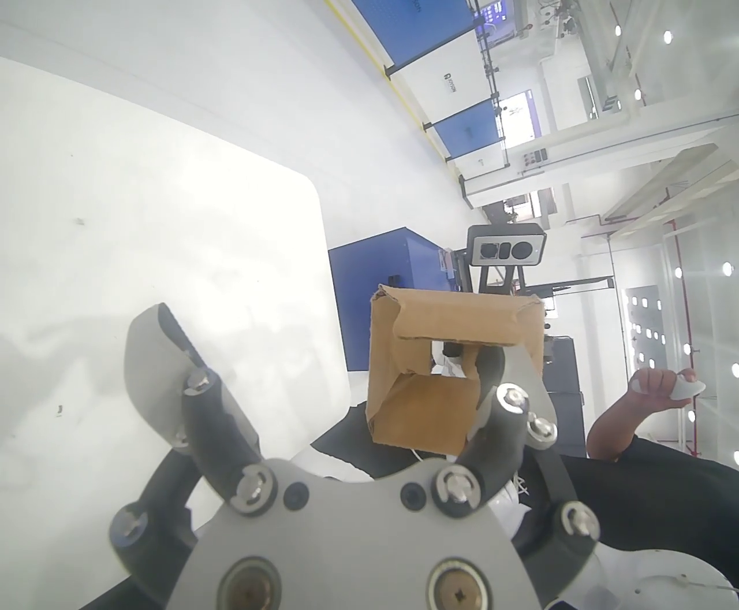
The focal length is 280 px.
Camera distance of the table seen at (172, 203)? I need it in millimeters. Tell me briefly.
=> The table seen at (172, 203) sits about 392 millimeters away.
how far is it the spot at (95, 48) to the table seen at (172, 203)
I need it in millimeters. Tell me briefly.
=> About 1105 millimeters apart.
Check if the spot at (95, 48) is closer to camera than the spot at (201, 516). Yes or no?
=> no
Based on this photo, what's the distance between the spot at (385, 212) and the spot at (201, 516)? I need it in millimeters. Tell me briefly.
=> About 2663 millimeters apart.
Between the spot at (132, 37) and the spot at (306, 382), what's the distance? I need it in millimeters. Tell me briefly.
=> ~1490 millimeters
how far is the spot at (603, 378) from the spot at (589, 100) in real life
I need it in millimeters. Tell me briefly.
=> I get 4966 millimeters.
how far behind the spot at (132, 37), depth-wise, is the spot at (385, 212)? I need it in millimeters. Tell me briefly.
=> Around 1740 millimeters deeper.
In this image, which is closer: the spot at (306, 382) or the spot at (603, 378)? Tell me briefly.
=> It looks like the spot at (306, 382) is nearer.
